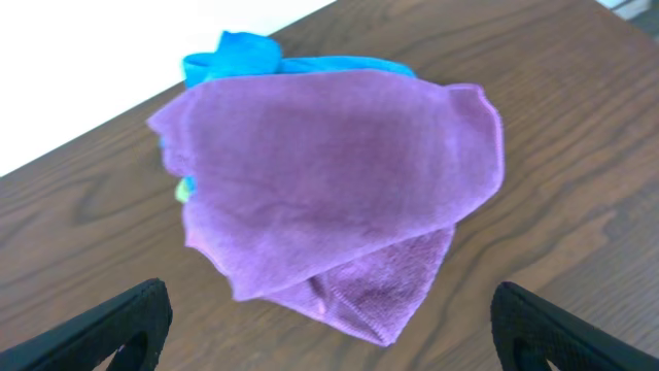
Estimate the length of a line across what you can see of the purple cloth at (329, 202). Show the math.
Real size ≈ 18.9 cm
Opposite edges: (322, 73), (336, 327)
Size in the image = √((336 − 322)² + (327 − 73)²) = 254 px
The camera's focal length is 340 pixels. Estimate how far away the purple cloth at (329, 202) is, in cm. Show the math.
Depth = focal length × real size ÷ size in the image = 340 × 18.9 ÷ 254 = 25.3 cm
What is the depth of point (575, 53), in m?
0.312
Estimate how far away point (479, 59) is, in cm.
32.3
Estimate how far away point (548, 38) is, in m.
0.321
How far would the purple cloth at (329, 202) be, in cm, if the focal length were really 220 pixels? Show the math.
Depth = focal length × real size ÷ size in the image = 220 × 18.9 ÷ 254 = 16.4 cm
